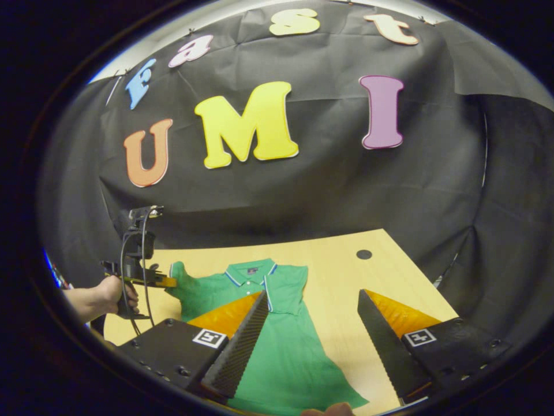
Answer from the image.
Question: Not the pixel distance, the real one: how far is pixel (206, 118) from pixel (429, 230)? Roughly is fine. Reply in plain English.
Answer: The direct distance between pixel (206, 118) and pixel (429, 230) works out to 96cm.

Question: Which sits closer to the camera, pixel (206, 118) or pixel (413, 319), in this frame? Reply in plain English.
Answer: Comparing pixel (206, 118) and pixel (413, 319), the smaller distance from the camera belongs to pixel (413, 319).

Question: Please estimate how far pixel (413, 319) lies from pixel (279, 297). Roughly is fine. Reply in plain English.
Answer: Between pixel (413, 319) and pixel (279, 297), the distance is 42cm.

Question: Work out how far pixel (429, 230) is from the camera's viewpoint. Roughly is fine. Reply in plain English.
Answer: The depth at pixel (429, 230) is 53cm.

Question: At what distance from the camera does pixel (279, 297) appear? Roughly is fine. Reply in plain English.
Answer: Looking through the camera, pixel (279, 297) is about 44cm away.

